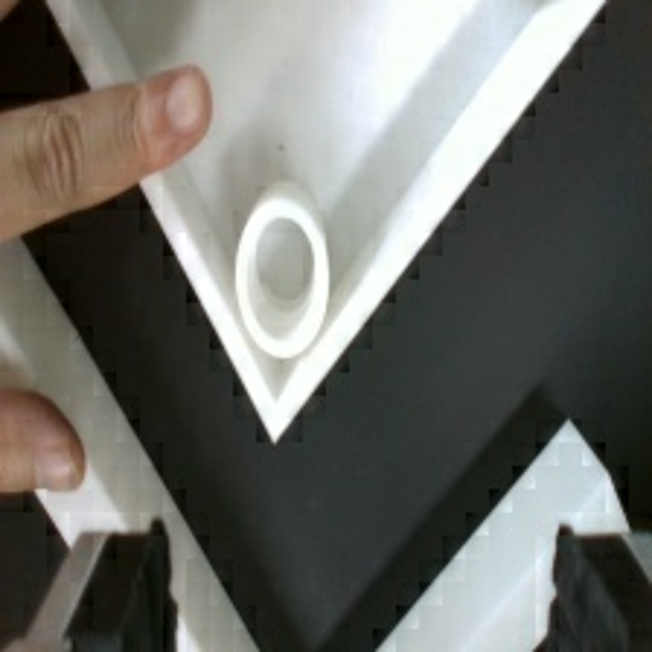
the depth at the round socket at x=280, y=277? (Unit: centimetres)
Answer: 18.7 centimetres from the camera.
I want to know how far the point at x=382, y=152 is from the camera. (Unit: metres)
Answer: Roughly 0.180 metres from the viewpoint.
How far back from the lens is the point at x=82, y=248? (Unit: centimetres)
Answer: It's about 18.2 centimetres away.
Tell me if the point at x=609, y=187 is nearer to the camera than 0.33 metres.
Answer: yes
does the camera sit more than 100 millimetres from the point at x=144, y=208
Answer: yes
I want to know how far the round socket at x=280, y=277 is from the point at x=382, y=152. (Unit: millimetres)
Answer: I'd say 49 millimetres.
